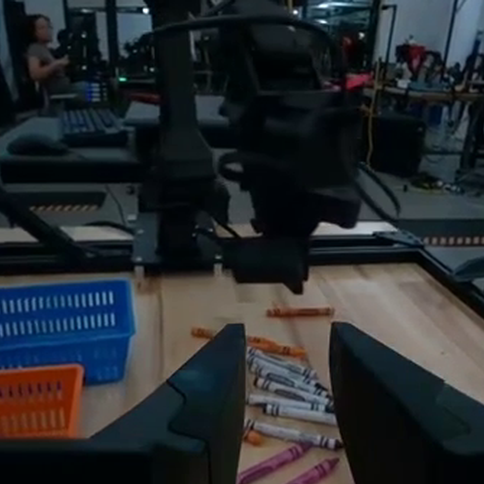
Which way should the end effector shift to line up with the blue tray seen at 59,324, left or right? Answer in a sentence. To grasp the blue tray seen at 59,324, the jaws have to slide left.
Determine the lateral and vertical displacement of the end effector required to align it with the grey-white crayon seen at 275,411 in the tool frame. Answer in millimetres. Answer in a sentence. The alignment correction needed for the grey-white crayon seen at 275,411 in the end effector's frame is 19 millimetres right and 207 millimetres down.
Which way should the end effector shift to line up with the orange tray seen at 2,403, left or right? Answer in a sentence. To grasp the orange tray seen at 2,403, the jaws have to slide left.
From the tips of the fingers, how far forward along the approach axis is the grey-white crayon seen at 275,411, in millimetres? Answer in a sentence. In the pointing direction, the distance still to close between the jaws and the grey-white crayon seen at 275,411 is 238 millimetres.
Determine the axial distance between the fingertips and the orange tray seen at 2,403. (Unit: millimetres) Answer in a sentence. Projected onto the approach axis, the distance from the fingertips to the orange tray seen at 2,403 comes to 200 millimetres.
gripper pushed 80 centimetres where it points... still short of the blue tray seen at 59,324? No
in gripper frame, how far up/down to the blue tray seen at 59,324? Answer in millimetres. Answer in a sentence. In the end effector's frame, the vertical correction needed to align with the blue tray seen at 59,324 is 180 millimetres down.
